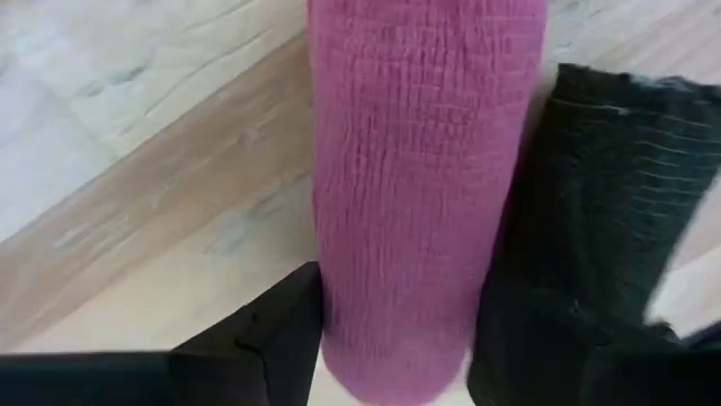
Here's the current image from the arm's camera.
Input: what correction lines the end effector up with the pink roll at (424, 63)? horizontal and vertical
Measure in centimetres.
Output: 0.1 cm to the right; 5.7 cm up
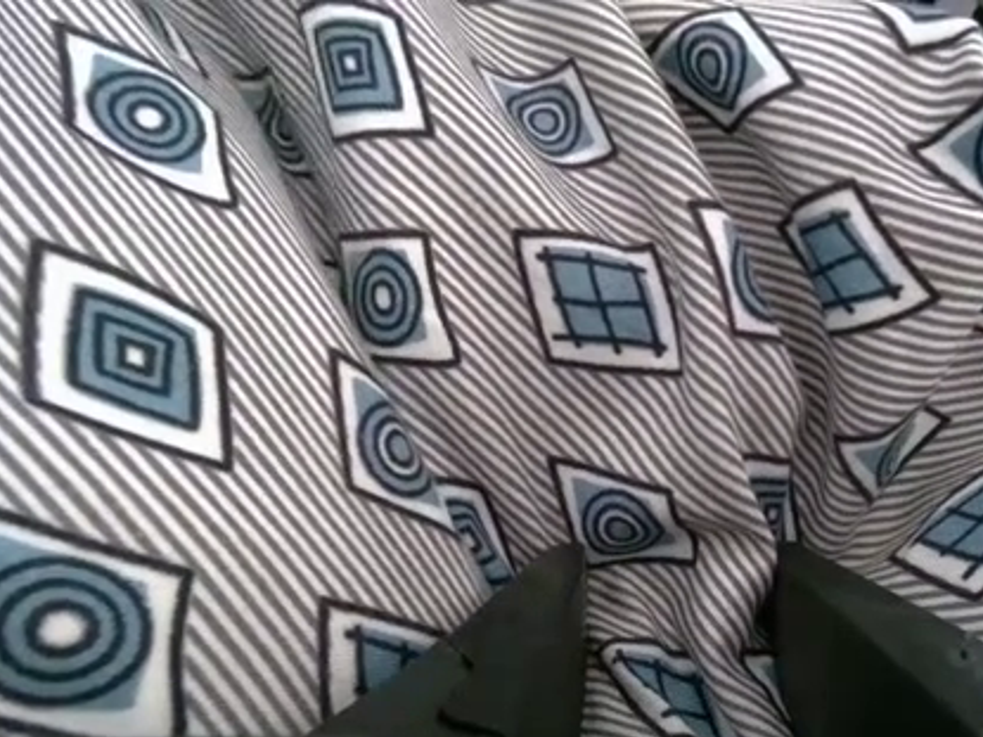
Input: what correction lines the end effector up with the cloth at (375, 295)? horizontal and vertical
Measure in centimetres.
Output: 4.0 cm to the left; 3.8 cm up
